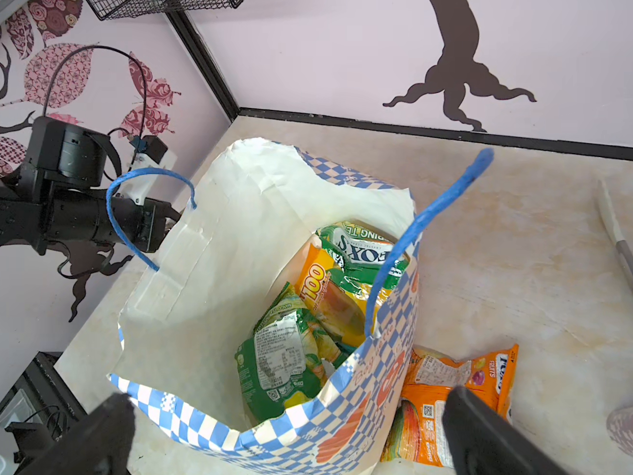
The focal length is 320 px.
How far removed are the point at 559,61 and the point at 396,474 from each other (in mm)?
563

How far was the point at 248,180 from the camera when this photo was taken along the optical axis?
395 millimetres

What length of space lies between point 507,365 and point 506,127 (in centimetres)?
40.5

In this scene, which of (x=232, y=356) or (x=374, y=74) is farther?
(x=374, y=74)

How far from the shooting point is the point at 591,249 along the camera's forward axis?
1.487ft

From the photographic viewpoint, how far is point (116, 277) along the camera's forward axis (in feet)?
2.539

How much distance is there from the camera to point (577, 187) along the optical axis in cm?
49.9

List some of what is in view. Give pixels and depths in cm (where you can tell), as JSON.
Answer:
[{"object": "paper bag", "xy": [189, 259], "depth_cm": 35.3}, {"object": "orange packet", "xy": [453, 383]}]

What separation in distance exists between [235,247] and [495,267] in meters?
0.362

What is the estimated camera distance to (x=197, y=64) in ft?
2.589

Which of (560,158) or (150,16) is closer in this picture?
(560,158)

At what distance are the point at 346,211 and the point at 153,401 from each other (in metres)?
0.287

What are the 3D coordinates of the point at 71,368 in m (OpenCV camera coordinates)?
(-0.497, 0.246, 0.617)

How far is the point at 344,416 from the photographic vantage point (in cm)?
23.7

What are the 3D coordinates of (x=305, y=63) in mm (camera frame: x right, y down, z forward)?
(-26, -351, 684)

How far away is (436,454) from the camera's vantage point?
0.362 metres

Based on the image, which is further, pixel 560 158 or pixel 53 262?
pixel 53 262

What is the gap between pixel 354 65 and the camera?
63.7cm
